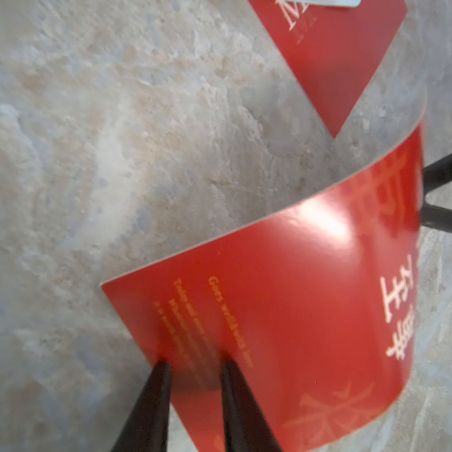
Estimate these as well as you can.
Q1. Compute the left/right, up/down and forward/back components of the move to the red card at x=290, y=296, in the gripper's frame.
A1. 0.031 meters to the right; 0.023 meters up; 0.008 meters forward

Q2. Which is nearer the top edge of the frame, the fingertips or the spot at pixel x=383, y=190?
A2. the spot at pixel x=383, y=190

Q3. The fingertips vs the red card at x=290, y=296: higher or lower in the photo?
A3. lower

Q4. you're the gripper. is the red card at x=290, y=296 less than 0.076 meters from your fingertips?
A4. yes

